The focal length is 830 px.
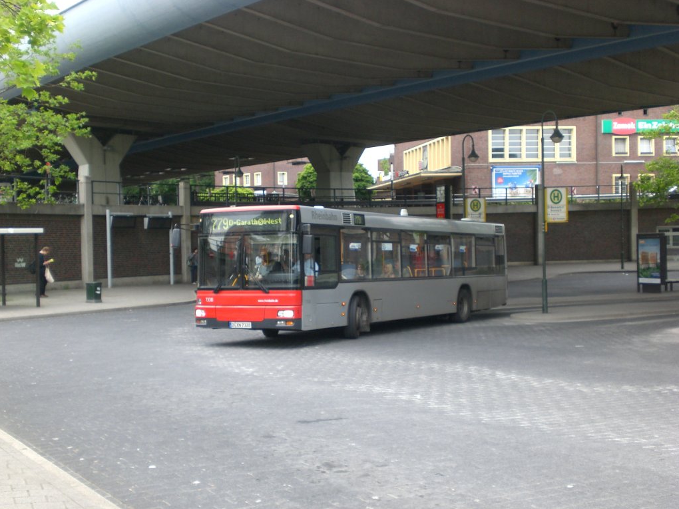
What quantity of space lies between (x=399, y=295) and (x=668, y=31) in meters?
11.8

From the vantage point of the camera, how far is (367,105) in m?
40.4

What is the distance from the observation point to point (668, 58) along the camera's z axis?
29.5 metres

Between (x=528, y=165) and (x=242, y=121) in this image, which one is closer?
(x=242, y=121)

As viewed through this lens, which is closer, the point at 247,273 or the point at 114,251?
the point at 247,273

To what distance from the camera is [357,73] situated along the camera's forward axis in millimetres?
30997

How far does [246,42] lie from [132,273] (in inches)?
577

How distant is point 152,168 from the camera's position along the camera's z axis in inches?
2889

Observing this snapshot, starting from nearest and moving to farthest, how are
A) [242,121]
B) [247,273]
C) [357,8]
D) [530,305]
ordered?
[247,273] < [357,8] < [530,305] < [242,121]

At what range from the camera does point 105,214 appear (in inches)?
1409

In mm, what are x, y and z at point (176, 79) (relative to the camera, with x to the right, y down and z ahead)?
(-6310, -6787, 32279)

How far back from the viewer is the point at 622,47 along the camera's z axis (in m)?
25.9

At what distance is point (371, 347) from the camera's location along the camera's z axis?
16141mm

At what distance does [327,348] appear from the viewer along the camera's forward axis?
15954 millimetres

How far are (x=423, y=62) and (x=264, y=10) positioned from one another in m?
8.05

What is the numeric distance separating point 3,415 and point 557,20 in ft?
63.6

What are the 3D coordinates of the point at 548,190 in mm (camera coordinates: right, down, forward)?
(6269, -1920, 25015)

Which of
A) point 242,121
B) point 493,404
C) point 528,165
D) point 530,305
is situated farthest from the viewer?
point 528,165

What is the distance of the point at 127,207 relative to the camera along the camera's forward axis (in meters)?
36.4

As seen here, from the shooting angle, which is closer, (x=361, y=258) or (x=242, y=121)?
(x=361, y=258)

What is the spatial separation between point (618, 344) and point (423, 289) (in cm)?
515

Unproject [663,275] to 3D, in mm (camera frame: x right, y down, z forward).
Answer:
(11904, 783, 30610)

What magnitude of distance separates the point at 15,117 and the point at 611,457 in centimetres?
2652
